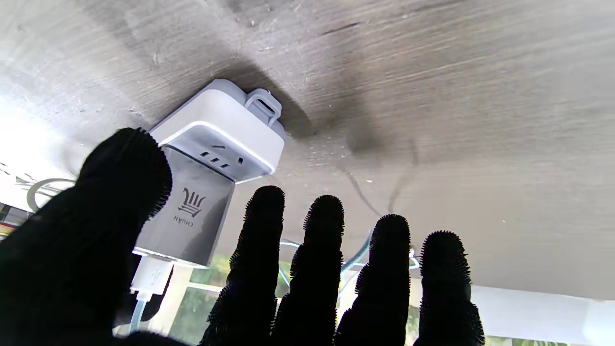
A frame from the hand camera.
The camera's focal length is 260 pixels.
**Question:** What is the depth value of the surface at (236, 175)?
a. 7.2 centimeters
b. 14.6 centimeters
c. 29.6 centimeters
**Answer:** b

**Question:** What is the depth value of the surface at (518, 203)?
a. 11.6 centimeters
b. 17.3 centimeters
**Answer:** b

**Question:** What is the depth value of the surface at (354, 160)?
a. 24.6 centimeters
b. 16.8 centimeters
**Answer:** b

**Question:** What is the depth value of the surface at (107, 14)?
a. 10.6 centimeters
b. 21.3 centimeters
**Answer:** a

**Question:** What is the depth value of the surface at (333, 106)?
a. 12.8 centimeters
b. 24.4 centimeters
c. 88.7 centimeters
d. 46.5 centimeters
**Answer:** a

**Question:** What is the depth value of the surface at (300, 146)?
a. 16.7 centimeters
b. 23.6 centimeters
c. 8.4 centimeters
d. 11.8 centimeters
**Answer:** a

